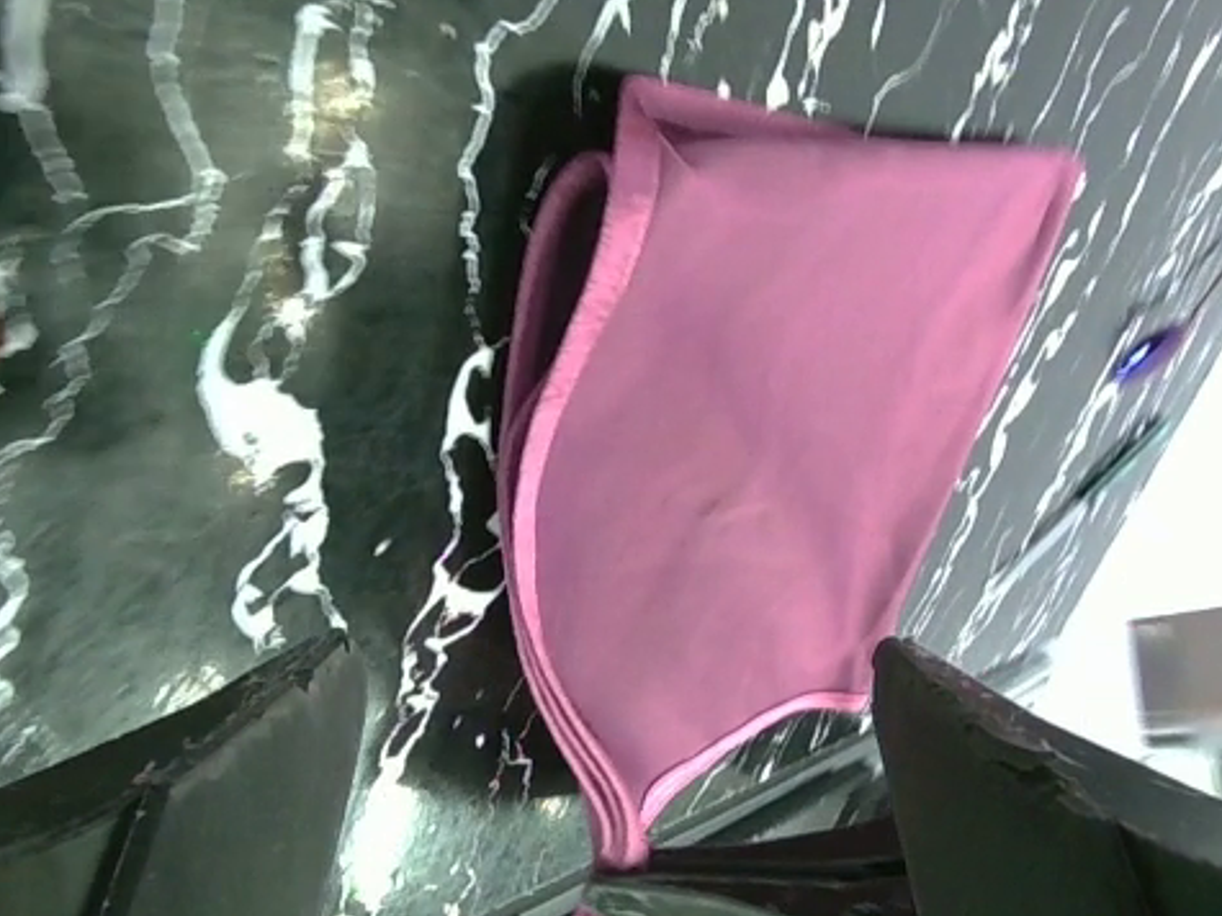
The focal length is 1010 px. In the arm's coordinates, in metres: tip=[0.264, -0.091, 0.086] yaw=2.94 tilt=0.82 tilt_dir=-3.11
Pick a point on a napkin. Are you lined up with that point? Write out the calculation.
Napkin: pixel (762, 410)
Spot straight below the gripper: (332, 438)
Gap right in the image ~ 0.127 m
Gap up in the image ~ -0.048 m (as if seen from straight overhead; perspective puts the point's pixel above the landing spot)
Image right, in the arm's axes = (cos(yaw), sin(yaw)) = (cos(2.94), sin(2.94)) = (-0.980, 0.200)
Image up, in the arm's axes = (-sin(yaw), cos(yaw)) = (-0.200, -0.980)
Move = gap right * image right + gap up * image up = 0.127 * (-0.980, 0.200) + (-0.048) * (-0.200, -0.980) = (-0.115, 0.072) m
New position = tip + move = (0.264, -0.091) + (-0.115, 0.072) = (0.149, -0.019) m
Length of the move = sqrt((-0.115)**2 + 0.072**2) = 0.136 m
Lined up (within 0.02 m)? 0.136 >= 0.02, so no
